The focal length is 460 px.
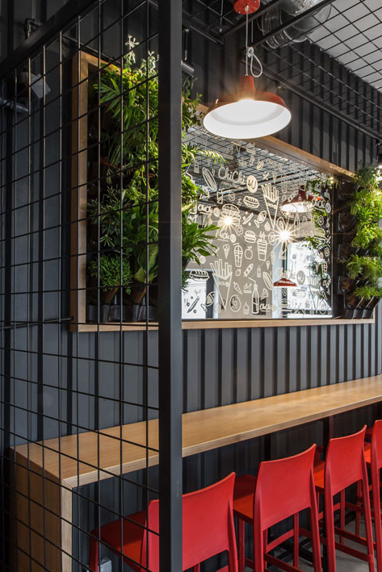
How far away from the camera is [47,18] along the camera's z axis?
2006 mm

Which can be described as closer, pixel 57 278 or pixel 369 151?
pixel 57 278

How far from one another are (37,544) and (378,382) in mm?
3016

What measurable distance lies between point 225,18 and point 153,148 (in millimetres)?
1516

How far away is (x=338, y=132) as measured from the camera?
385 cm

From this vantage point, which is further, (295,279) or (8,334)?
(295,279)

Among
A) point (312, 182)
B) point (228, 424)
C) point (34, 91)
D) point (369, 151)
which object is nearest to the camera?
point (34, 91)

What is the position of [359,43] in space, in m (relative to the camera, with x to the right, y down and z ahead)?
(1.25, -1.80, 3.56)

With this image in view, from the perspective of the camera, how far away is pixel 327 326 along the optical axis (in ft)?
11.7

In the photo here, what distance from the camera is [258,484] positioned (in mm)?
1806

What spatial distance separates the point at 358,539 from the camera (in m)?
2.57

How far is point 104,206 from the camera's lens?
1.95 meters

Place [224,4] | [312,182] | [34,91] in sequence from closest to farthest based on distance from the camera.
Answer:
[34,91]
[224,4]
[312,182]

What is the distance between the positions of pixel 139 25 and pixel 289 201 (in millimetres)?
1501

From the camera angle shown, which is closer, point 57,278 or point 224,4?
point 57,278

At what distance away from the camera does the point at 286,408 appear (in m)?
2.61

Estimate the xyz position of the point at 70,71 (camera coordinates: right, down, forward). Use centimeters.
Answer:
(-53, -93, 204)

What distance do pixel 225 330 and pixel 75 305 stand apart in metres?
1.04

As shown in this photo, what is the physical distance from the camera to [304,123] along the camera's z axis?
11.3 feet

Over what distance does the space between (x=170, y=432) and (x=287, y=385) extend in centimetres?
222

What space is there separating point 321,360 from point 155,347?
5.61ft

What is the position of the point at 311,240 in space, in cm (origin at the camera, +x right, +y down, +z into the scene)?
(89, -33, 345)

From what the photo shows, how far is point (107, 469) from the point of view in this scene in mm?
1466
